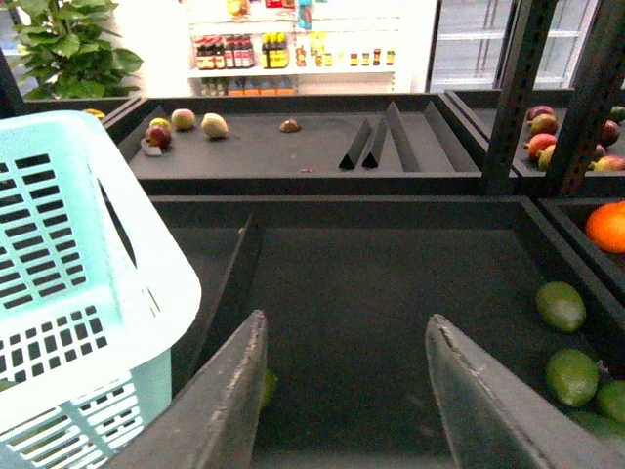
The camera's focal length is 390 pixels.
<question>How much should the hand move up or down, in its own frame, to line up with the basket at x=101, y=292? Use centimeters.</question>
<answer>19.1 down</answer>
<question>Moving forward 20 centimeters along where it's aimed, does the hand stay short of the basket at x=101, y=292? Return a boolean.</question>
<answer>true</answer>
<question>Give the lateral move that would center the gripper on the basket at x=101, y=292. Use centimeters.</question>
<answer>23.9 left</answer>
